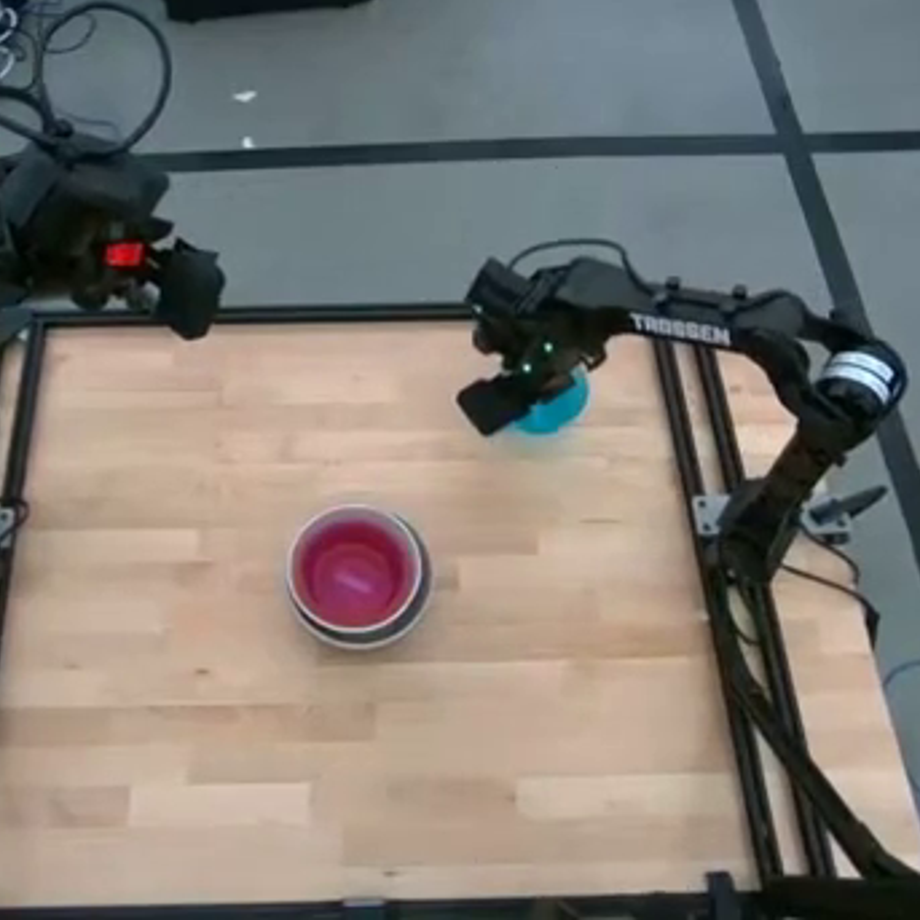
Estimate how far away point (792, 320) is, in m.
0.70
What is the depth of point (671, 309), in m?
0.76
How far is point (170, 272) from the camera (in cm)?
65.0
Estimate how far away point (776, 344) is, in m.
0.70
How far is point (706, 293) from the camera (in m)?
0.75
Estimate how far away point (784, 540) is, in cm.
96.0
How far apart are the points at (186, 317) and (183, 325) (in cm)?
0.7
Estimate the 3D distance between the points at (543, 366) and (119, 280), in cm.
46.9
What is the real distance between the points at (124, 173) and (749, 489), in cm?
72.2
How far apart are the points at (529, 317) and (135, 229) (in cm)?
40.1
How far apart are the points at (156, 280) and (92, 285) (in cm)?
5.2
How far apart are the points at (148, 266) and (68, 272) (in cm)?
7.7
